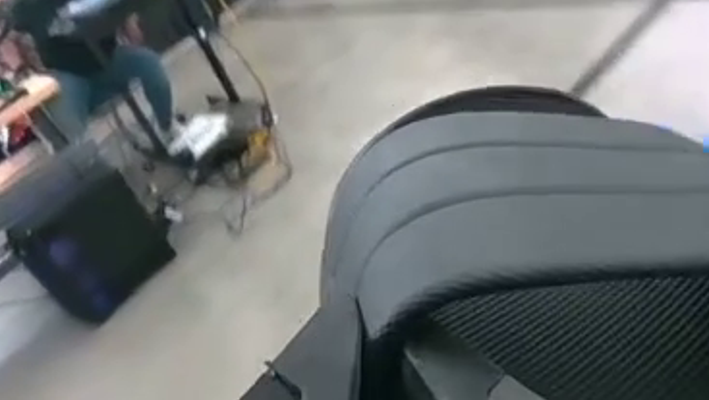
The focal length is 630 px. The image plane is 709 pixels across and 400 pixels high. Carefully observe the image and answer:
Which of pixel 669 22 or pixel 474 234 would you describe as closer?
pixel 474 234

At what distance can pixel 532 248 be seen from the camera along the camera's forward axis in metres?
0.098

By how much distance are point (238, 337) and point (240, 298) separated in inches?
7.66

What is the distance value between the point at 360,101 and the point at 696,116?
152.1 cm

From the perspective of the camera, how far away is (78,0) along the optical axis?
9.005ft

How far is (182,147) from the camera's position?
124.49 inches

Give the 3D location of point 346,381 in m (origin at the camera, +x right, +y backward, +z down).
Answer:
(-0.001, -0.072, 0.021)

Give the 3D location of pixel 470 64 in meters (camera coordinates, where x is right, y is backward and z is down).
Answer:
(0.537, -3.014, -0.637)

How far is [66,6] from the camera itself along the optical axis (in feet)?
9.010

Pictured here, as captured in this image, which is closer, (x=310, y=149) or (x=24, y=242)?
(x=24, y=242)

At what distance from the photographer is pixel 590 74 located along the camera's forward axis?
256.9 centimetres

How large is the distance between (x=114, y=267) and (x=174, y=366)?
0.581 meters

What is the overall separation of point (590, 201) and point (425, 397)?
0.057 m

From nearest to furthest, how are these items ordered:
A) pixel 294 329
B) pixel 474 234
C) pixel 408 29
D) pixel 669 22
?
pixel 474 234, pixel 294 329, pixel 669 22, pixel 408 29

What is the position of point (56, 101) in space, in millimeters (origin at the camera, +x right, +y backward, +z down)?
(-1308, -2649, -432)

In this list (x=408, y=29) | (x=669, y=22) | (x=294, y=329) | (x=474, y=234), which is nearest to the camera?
(x=474, y=234)

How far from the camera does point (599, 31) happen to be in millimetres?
2790

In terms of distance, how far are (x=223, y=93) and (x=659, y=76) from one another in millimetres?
2276

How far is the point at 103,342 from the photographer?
2.361 meters

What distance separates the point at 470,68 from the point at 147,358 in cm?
192.5

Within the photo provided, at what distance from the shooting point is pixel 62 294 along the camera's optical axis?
2.359m

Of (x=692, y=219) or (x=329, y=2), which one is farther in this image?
(x=329, y=2)

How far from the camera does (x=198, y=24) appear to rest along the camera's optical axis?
300.1cm
